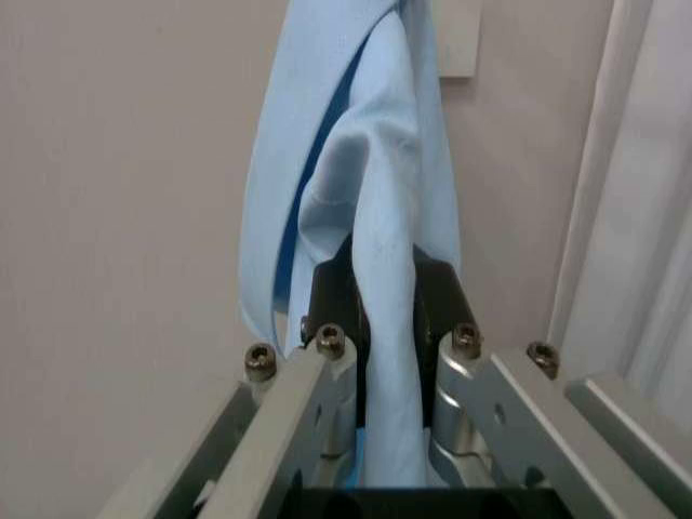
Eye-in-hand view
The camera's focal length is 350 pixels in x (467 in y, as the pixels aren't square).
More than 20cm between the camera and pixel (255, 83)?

yes

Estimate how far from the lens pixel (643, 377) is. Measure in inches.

19in

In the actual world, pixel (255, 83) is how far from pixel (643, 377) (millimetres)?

576mm

